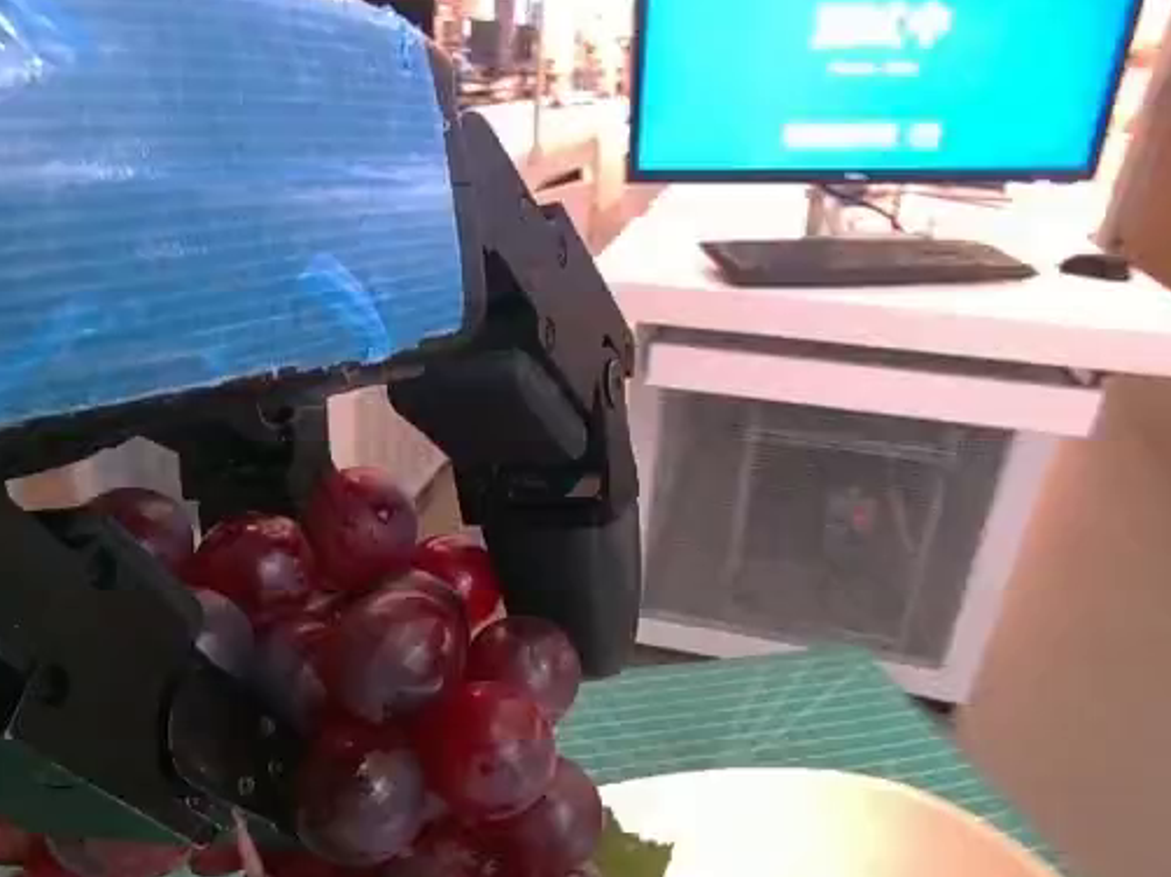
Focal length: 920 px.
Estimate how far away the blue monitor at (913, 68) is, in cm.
107.6
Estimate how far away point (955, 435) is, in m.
1.423
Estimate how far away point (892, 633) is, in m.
1.610
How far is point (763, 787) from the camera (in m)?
0.346
